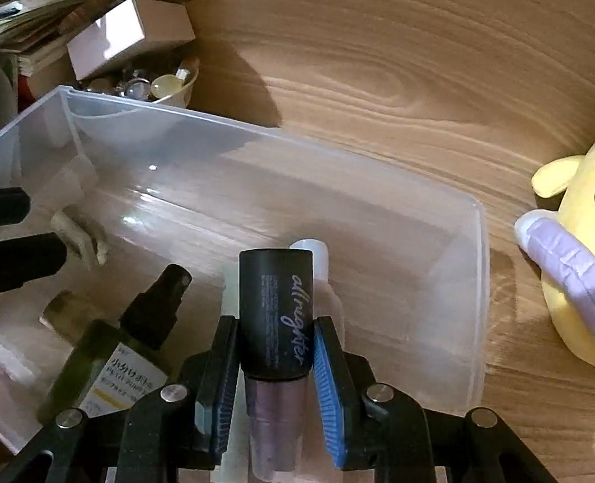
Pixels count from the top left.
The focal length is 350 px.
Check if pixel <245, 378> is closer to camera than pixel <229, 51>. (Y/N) Y
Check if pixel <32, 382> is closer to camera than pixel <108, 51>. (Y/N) Y
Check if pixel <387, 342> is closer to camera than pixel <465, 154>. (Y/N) Y
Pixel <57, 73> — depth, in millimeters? 195
